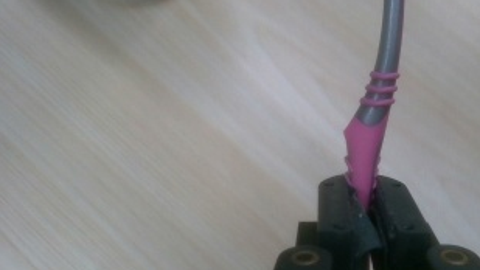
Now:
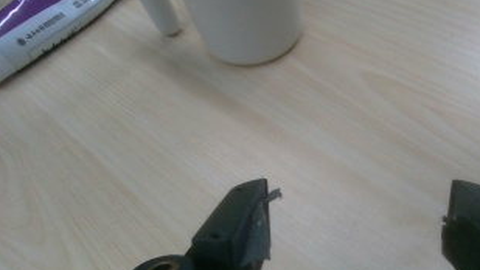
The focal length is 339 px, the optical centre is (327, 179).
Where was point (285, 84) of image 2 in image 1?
[171, 30]
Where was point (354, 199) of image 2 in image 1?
[233, 165]
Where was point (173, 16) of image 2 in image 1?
out of view
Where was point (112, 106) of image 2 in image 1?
out of view
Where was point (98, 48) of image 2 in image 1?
out of view
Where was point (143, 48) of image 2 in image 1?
out of view
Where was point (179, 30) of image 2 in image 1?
out of view
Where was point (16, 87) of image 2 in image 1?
out of view
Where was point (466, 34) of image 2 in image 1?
out of view
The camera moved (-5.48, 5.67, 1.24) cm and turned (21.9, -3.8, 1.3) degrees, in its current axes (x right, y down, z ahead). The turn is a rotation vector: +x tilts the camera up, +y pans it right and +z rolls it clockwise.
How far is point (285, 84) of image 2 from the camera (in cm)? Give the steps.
In image 1: (171, 30)
Lens distortion: small
Without the rotation = (171, 30) rotated by (-21.9, 3.8, -1.3) degrees = (207, 173)
Disparity in y = 173 - 84 = 89 px
Pixels from centre = 173 - 179 = -6 px
Depth = (focal length × move down - pixels from centre × move ahead) / disparity = (339 × 5.67 - (-6) × 1.24) / 89 = (1922.13 - (-7.44)) / 89 = 1929.57 / 89 = 21.7 cm
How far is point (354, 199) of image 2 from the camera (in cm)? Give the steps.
In image 1: (233, 165)
Lens distortion: small
Without the rotation = (233, 165) rotated by (-21.9, 3.8, -1.3) degrees = (253, 300)
Disparity in x = 253 - 354 = -101 px
Pixels from centre = 253 - 327 = -74 px
Depth = (focal length × move right - pixels from centre × move ahead) / disparity = (339 × (-5.48) - (-74) × 1.24) / (-101) = (-1857.72 - (-91.76)) / (-101) = -1765.96 / (-101) = 17.5 cm
